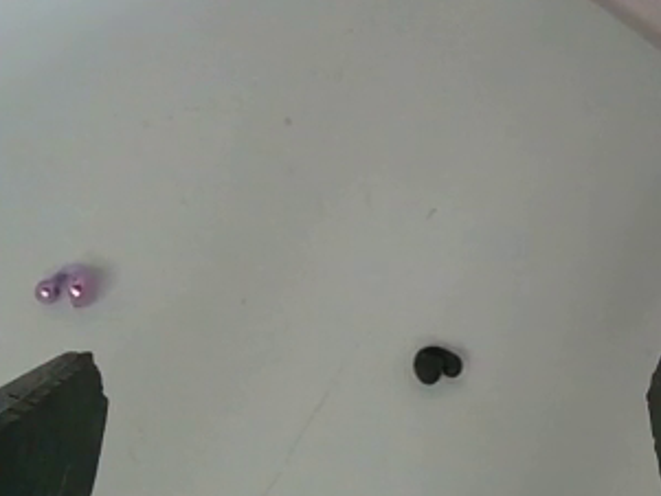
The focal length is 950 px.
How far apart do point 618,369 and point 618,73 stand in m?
0.23

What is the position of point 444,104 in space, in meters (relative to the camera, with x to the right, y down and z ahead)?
(0.075, -0.093, 0.615)

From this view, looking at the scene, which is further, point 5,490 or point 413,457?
point 413,457

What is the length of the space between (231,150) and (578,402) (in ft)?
0.82

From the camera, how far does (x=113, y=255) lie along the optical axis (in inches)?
20.64

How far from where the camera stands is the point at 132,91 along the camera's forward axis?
58.2 cm

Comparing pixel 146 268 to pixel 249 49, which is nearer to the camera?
pixel 146 268

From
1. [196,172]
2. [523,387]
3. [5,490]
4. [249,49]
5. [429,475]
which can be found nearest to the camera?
[5,490]

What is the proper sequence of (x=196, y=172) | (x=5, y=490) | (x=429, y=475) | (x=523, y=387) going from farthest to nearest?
(x=196, y=172) → (x=523, y=387) → (x=429, y=475) → (x=5, y=490)

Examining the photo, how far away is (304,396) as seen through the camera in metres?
0.50

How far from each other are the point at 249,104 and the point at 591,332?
25.0 centimetres

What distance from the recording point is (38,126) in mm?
559

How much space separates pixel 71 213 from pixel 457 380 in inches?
9.19

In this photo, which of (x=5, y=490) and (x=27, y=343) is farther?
(x=27, y=343)

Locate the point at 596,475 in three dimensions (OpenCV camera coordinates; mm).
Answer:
(144, 123, 502)

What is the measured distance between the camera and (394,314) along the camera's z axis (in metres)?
0.53

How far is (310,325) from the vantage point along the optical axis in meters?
0.52

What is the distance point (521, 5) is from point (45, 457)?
609 mm

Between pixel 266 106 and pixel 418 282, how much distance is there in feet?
0.48

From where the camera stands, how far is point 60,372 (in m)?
0.14

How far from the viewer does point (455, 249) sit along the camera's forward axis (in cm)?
56.0

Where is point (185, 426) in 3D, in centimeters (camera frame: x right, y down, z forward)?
(-7.3, 9.1, 48.3)

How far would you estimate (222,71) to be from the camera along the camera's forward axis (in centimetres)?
60.0
